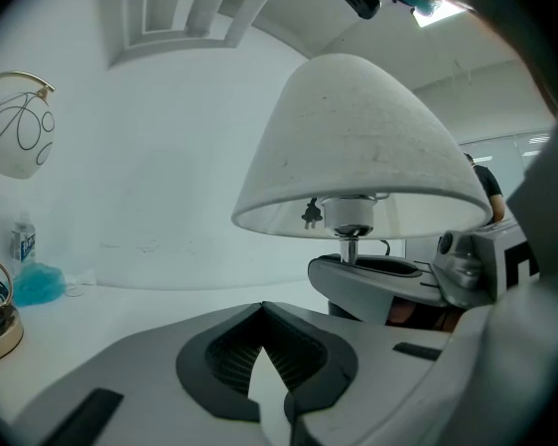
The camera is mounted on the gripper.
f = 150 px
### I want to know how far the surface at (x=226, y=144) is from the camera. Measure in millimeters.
477 mm.

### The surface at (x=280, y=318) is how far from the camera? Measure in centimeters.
7.7 cm.

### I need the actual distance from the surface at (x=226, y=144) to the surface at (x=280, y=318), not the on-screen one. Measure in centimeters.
55.2 cm.

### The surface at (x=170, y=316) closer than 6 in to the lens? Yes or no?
No.

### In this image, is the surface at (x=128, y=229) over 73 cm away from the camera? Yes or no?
No.

